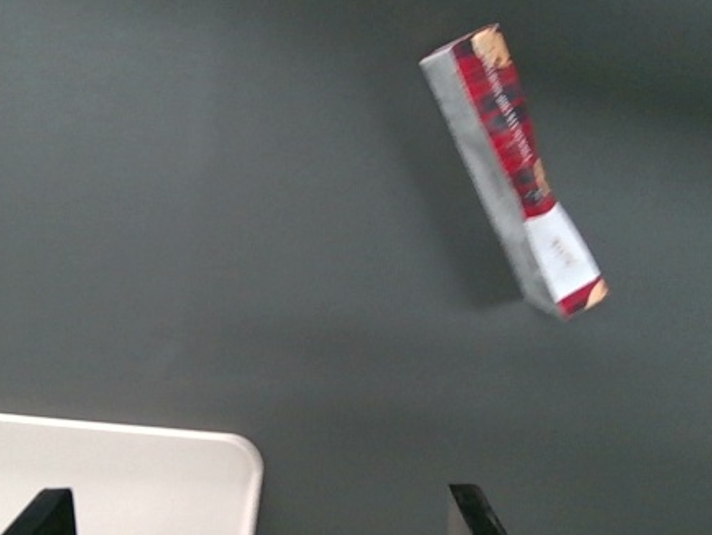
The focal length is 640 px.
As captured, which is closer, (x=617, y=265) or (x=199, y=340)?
(x=199, y=340)

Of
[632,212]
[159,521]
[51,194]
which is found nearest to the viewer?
[51,194]

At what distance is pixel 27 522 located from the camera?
0.12m

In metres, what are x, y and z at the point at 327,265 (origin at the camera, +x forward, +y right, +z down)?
(0.531, -0.025, -0.002)

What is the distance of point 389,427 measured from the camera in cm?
55.7

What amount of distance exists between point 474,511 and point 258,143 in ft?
1.37

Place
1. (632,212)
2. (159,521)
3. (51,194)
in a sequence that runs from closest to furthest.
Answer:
(51,194)
(159,521)
(632,212)

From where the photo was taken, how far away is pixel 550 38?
537 mm

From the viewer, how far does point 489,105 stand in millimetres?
494

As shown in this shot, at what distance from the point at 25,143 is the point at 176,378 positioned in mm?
220

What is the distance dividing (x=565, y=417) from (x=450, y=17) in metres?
0.36

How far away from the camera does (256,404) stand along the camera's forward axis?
53.2 cm

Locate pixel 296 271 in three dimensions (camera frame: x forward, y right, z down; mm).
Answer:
(526, -50, 4)

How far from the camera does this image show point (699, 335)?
601 mm

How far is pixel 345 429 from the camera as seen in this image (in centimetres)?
54.9

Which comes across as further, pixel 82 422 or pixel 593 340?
pixel 593 340

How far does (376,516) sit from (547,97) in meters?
0.39

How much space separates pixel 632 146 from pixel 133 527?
53.6 cm

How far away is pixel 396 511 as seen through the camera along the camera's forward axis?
1.863ft

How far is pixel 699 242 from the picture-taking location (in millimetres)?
589

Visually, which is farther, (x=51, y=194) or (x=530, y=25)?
(x=530, y=25)

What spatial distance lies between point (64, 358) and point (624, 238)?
0.48 meters

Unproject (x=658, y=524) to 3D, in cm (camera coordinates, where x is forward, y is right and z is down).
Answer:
(61.9, 28.6, 24.4)
